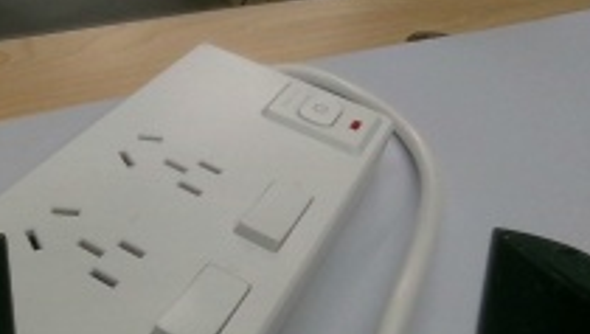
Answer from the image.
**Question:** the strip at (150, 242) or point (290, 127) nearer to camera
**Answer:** strip at (150, 242)

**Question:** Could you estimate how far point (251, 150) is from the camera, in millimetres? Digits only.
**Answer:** 206

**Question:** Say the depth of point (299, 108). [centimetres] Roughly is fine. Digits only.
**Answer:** 23

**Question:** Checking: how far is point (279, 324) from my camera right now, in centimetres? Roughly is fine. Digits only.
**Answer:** 17

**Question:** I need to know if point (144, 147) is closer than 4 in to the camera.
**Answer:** Nope

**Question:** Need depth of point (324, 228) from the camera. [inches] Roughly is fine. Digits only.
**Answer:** 7

